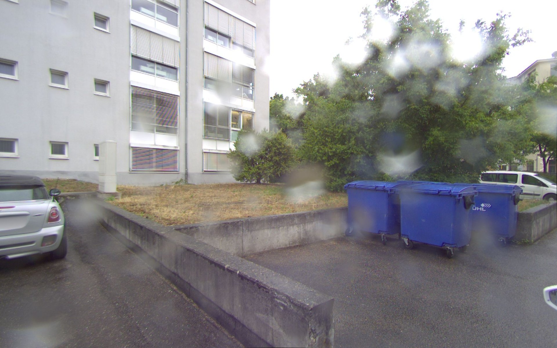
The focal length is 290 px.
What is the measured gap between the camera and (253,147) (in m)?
16.1

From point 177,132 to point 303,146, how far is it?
8313 mm

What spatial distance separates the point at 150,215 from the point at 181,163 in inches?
495

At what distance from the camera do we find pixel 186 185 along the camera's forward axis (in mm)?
13102

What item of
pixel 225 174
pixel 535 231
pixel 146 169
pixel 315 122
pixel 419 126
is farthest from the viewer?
pixel 225 174

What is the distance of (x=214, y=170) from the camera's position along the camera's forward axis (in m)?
19.0

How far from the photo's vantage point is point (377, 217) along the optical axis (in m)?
6.34

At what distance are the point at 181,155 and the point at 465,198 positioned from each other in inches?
599

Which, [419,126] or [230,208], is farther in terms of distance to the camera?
[419,126]

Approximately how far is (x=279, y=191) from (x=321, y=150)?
2.64 metres

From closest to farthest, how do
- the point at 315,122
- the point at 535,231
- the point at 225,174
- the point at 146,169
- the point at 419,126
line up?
the point at 535,231
the point at 419,126
the point at 315,122
the point at 146,169
the point at 225,174

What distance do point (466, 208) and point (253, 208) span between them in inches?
173

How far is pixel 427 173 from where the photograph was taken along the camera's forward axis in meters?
10.9

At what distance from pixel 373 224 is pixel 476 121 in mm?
5778

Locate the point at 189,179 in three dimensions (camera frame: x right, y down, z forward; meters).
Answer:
(-5.60, 0.22, 17.64)

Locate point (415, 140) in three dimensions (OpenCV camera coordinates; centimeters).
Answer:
(535, -135, 1136)

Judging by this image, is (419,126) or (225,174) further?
(225,174)

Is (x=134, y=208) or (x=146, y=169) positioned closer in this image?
(x=134, y=208)

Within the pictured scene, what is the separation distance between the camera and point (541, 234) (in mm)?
7363

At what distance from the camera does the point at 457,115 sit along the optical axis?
9566 mm

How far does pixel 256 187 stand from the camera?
43.6 feet

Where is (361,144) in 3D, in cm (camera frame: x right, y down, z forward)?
(348, -129, 1226)

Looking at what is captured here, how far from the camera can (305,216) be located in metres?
6.14
